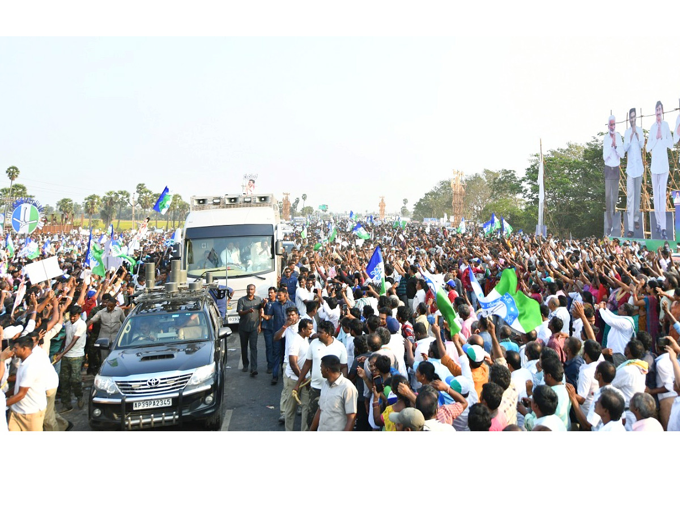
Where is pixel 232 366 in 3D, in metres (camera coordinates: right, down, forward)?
(-1.99, 2.08, 9.93)

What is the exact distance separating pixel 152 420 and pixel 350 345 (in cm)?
250

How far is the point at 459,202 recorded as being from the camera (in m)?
72.4

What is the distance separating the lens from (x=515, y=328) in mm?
6625

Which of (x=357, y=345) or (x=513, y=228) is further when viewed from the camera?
(x=513, y=228)

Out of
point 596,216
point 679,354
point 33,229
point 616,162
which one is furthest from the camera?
point 596,216

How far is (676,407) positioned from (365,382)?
261cm

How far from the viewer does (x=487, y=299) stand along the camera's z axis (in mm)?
6941

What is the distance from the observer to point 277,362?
29.2 feet

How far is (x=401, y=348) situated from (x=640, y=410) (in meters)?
2.64

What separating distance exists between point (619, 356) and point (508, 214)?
154 ft

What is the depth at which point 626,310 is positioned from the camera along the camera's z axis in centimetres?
713

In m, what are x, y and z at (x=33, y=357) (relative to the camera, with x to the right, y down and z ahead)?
(-3.20, 1.07, 5.58)

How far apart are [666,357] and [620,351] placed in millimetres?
1601

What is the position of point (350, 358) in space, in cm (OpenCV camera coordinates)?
(13, 127, 659)

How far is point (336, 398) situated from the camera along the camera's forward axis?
473 centimetres

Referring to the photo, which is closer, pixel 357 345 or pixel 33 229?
pixel 357 345

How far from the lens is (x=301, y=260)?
16578mm

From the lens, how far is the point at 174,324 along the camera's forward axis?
7.66m

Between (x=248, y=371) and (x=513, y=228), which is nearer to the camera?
(x=248, y=371)

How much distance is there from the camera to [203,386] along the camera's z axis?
6539 mm

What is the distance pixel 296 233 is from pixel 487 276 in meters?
34.1

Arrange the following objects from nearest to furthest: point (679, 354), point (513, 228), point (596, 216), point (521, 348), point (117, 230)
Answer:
point (679, 354), point (521, 348), point (596, 216), point (513, 228), point (117, 230)
